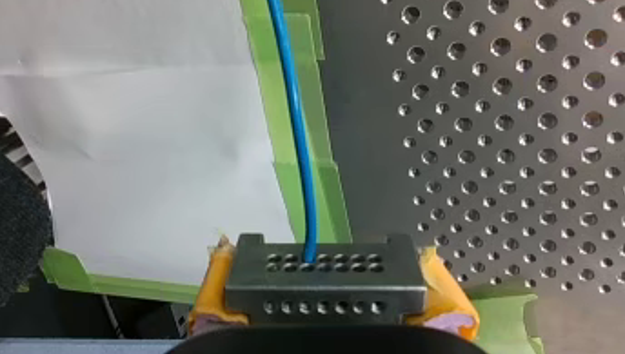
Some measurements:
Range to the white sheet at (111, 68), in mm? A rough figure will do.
369 mm

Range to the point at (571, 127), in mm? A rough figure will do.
271 mm

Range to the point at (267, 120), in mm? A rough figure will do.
334 mm

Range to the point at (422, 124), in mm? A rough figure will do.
303 mm

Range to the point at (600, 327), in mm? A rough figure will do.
334 mm

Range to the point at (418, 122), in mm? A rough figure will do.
298 mm

